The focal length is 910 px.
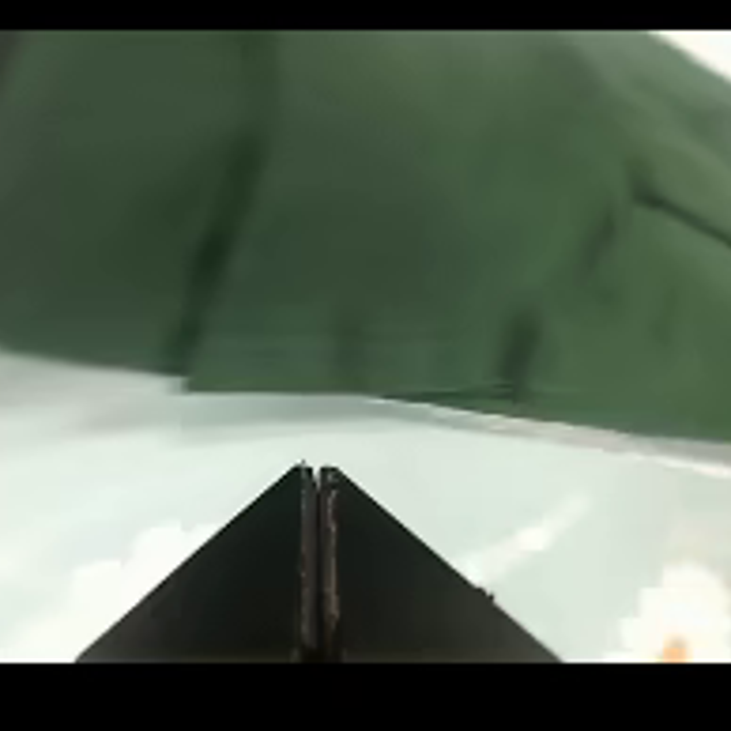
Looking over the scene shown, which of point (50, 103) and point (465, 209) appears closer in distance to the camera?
point (50, 103)

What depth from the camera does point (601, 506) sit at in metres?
0.434

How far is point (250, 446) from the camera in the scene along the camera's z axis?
302 millimetres

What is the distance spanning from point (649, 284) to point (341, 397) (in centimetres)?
17.1

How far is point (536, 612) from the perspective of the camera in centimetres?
41.3

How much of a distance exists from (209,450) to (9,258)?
9.0 centimetres

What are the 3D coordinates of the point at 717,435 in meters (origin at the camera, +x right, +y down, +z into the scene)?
(0.182, 0.036, 0.474)

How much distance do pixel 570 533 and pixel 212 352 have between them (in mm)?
215

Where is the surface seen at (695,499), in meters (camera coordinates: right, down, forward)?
(0.175, 0.071, 0.488)

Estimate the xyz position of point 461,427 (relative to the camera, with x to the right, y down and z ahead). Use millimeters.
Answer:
(39, 25, 366)

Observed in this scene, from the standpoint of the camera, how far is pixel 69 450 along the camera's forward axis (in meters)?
0.261

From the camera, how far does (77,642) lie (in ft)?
0.889

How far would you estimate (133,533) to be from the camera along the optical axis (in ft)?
0.913

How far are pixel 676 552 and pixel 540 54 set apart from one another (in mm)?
271

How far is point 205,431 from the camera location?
0.290 metres

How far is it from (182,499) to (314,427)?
0.180ft

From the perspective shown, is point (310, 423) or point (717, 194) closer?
point (310, 423)

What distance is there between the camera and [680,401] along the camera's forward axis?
1.448 feet

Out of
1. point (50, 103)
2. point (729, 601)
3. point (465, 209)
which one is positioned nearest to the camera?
point (50, 103)

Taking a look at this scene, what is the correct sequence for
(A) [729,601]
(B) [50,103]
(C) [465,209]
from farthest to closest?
(A) [729,601] → (C) [465,209] → (B) [50,103]

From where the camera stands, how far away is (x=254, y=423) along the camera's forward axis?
0.302m

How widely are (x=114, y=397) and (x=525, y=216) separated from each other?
0.589 feet

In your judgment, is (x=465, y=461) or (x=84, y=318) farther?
(x=465, y=461)
